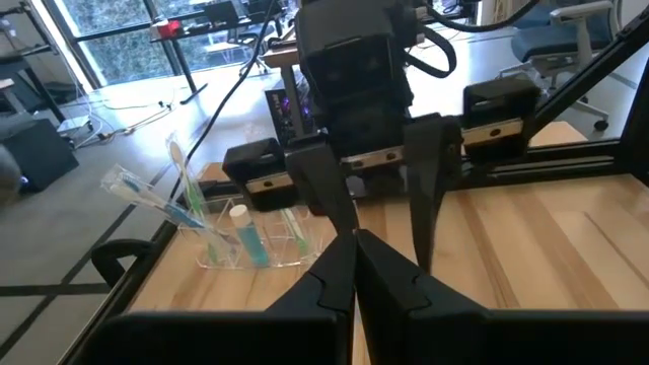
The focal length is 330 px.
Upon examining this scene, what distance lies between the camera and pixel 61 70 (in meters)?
3.829

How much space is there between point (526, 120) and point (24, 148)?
11.715 feet

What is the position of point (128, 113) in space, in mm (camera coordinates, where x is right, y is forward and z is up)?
(-2407, 3953, 880)

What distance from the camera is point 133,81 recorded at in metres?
4.583

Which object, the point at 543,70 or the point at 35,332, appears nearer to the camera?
the point at 35,332

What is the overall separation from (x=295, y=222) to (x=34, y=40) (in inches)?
174.81

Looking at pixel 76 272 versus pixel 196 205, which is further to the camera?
pixel 76 272

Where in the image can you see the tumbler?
(248, 235)

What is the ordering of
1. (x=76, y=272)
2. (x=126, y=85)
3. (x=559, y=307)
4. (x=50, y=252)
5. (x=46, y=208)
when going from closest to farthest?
(x=559, y=307) → (x=76, y=272) → (x=50, y=252) → (x=46, y=208) → (x=126, y=85)

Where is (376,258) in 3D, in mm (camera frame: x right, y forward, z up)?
(12, 82, -18)

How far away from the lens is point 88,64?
445.8cm

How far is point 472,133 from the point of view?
0.189 m

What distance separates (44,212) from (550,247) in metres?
3.163

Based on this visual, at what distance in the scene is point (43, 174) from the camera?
2.761m

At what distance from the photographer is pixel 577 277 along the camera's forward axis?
359 millimetres

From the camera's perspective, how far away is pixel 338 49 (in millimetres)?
163

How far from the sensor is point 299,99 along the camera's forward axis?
76.63 inches

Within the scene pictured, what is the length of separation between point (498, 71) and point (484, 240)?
9.912 ft
